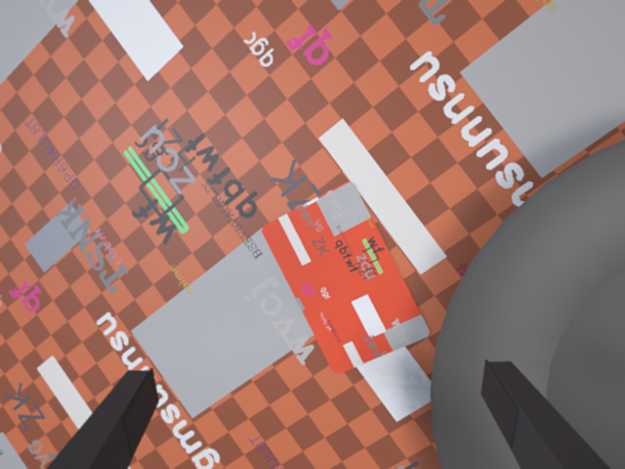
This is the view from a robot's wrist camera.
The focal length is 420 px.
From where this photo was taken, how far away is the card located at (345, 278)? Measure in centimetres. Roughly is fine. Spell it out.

twenty-one centimetres

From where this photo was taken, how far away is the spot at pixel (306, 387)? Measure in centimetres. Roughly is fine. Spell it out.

twenty-two centimetres

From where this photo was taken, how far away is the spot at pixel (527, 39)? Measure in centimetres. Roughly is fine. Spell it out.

nineteen centimetres

